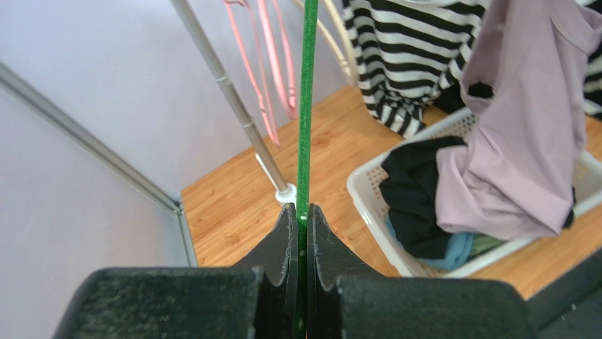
Prompt: Need depth of pixel (529, 55) from the camera. I need it in millimetres. Number only.
Response: 344

Prompt: depth of pixel (202, 230)
I need it in millimetres. Number only.
Response: 801

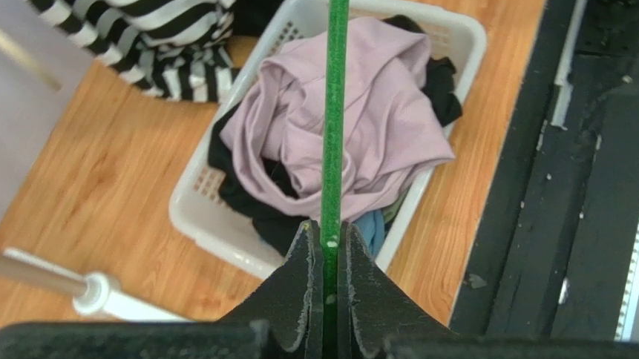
Prompt: Need depth of pixel (538, 3) from the camera. I need it in millimetres. Number only.
Response: 625

Prompt: depth of pixel (523, 87)
I need it in millimetres. Number only.
Response: 592

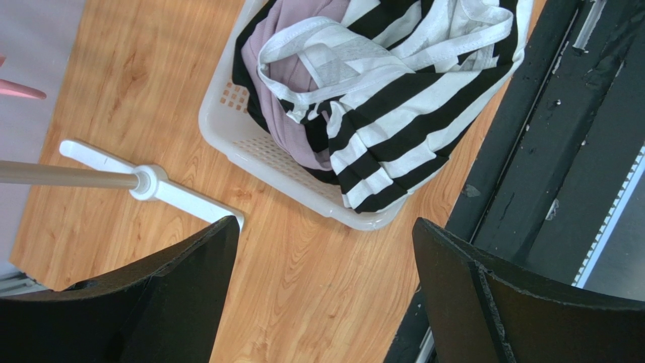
Prompt: Need depth of pixel (273, 62) from the camera. I need it in millimetres. Number only.
Response: 314

Prompt: depth of pixel (269, 234)
I need it in millimetres. Number only.
Response: 488

